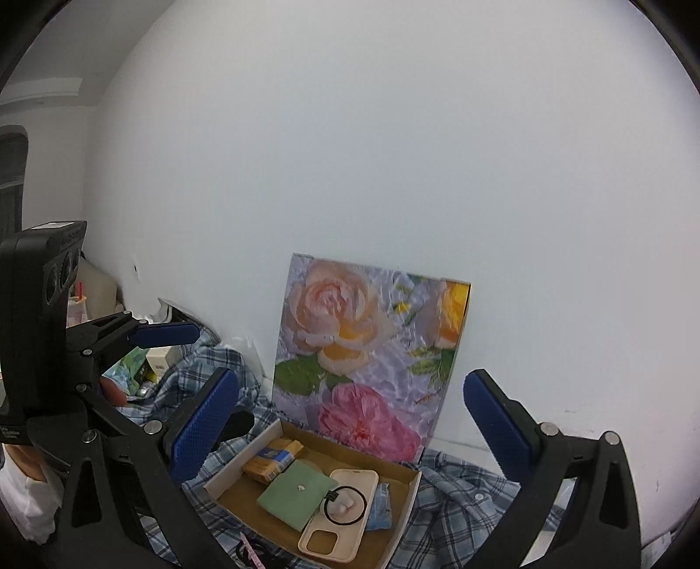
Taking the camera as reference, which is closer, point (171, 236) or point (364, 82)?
point (364, 82)

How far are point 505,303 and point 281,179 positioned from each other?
0.425 m

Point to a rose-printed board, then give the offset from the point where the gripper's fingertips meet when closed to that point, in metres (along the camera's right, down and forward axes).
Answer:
(372, 359), offset (0.033, 0.062, 0.255)

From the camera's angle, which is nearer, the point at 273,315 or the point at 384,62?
the point at 384,62

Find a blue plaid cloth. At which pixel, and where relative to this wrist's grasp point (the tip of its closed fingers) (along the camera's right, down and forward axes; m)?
(455, 495), offset (0.138, 0.229, 0.127)

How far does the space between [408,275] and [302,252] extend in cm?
19.3

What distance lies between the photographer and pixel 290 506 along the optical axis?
25.2 centimetres

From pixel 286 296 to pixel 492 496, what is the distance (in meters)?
0.465

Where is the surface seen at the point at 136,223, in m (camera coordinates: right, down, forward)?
(-0.822, -0.264, 0.776)

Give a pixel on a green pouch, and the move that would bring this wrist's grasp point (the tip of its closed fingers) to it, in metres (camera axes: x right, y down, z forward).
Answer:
(298, 493), offset (-0.067, 0.224, 0.144)

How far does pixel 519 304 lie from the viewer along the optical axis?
1.057 ft

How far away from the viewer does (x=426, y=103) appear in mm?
314

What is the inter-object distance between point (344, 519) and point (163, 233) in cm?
85.2

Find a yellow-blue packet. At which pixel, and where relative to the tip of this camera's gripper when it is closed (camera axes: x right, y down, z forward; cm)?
[274,458], offset (-10.6, 19.6, 18.6)

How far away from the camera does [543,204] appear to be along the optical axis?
10.98 inches

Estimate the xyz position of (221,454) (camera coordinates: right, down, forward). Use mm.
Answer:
(-202, 259, 335)

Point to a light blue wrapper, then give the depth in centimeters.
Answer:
[379,508], 25.7 centimeters

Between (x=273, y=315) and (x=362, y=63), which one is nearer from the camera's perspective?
(x=362, y=63)

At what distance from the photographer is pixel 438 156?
329mm

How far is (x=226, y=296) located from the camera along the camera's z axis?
0.577 meters

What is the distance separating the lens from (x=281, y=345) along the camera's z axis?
0.464 metres

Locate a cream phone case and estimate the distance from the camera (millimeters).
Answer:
(341, 521), 241 millimeters

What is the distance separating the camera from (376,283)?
1.264ft
